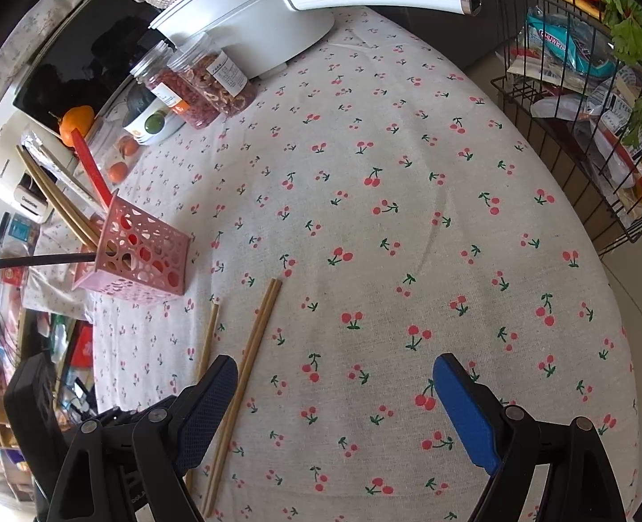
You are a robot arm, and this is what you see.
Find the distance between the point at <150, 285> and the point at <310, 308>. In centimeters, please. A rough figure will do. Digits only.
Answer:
15
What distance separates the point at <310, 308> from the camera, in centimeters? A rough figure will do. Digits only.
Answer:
18
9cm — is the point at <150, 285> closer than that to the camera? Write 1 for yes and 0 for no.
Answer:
0
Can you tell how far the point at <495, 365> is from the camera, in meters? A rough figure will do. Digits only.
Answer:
0.12
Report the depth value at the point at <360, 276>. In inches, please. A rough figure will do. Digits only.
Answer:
7
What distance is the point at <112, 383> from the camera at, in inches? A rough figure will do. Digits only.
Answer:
10
